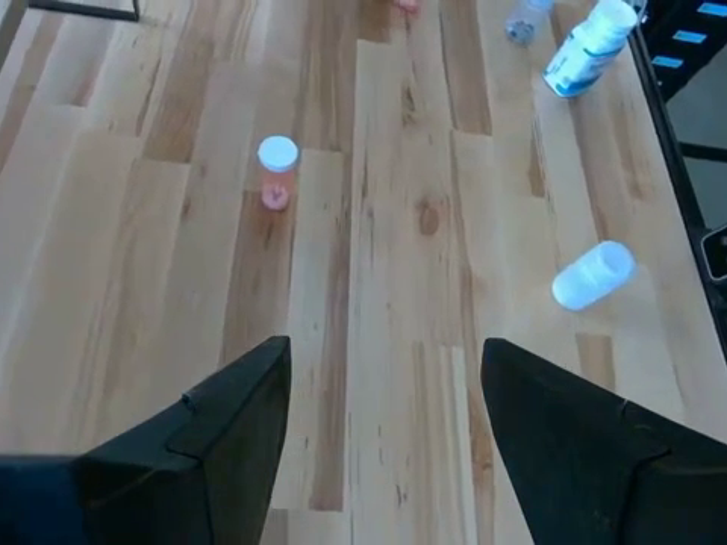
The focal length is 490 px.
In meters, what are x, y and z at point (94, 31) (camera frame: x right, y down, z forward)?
(-0.239, -0.215, 0.428)

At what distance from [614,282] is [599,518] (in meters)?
0.326

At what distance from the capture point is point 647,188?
471 mm

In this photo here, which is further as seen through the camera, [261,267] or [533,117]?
[533,117]

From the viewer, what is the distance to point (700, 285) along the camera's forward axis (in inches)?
17.11

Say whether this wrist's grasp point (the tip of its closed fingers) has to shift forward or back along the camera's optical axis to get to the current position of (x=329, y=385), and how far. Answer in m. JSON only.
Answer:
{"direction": "forward", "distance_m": 0.228}

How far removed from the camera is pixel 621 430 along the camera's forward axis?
0.066m

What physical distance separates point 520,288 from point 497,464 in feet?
0.453

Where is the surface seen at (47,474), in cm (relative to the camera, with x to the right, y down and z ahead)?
(-2.2, 1.4, 3.3)

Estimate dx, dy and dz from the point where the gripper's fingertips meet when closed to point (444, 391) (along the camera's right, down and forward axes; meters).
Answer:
(0.050, 0.065, 0.242)

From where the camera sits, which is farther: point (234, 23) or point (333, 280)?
point (234, 23)

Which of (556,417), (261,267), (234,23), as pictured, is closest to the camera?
(556,417)

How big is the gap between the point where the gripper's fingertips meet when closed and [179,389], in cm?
25.0

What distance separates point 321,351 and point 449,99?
279 millimetres

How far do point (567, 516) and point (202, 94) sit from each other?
430 millimetres

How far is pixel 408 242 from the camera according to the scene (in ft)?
1.302

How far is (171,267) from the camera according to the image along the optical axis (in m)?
0.350

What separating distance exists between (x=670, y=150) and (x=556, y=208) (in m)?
0.162

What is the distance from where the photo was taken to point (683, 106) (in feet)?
5.880

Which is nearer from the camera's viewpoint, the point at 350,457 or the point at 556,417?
the point at 556,417

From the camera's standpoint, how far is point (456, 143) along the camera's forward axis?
451mm

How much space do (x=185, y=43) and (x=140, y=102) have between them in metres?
0.080

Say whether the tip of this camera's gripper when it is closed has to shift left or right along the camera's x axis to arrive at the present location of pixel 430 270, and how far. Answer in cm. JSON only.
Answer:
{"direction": "right", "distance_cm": 4.6}

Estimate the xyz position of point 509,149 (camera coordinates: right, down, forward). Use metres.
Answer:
(0.136, -0.115, 0.459)

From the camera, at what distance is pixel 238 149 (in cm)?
40.3

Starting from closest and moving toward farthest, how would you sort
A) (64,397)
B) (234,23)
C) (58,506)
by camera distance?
(58,506) → (64,397) → (234,23)

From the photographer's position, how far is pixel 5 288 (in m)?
0.321
